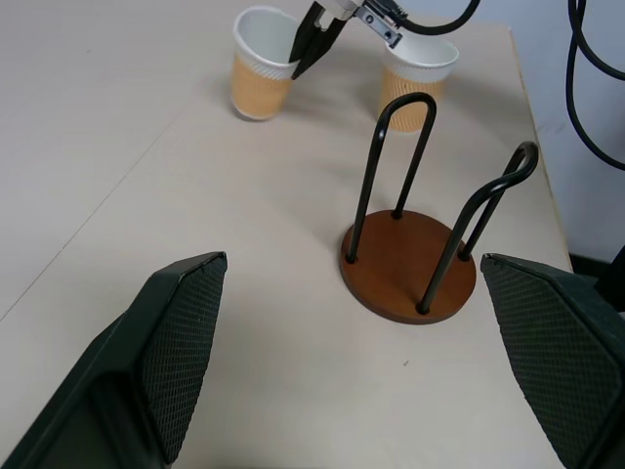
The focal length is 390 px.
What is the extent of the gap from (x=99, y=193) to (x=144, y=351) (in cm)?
32.9

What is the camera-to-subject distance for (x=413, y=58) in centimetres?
37.1

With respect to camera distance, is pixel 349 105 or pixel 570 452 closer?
pixel 570 452

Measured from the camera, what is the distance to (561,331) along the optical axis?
71 millimetres

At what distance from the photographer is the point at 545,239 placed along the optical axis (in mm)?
328

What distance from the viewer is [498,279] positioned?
9.6cm

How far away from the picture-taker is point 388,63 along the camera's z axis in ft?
1.180

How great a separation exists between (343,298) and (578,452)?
219 mm

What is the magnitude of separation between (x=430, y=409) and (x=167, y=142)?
0.337 meters

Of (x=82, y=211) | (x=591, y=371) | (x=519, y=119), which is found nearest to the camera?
(x=591, y=371)

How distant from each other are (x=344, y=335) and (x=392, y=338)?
3.3 cm

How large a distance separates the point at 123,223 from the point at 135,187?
0.143 feet

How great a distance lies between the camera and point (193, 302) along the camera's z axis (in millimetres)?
80

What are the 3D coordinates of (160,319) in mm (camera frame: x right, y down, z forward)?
(-26, 14, 66)

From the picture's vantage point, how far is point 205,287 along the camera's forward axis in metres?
0.089

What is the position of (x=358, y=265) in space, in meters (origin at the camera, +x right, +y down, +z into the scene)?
(0.034, 0.022, 0.289)

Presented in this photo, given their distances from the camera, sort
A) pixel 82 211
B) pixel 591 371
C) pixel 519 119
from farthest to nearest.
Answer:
pixel 519 119, pixel 82 211, pixel 591 371

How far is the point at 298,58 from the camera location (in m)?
0.357

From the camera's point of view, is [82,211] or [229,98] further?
[229,98]

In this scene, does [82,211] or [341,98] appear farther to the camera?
[341,98]

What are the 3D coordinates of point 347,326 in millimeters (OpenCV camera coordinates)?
(24, 64, 270)

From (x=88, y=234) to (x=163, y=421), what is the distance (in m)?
0.293

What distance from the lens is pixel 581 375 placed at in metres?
0.066
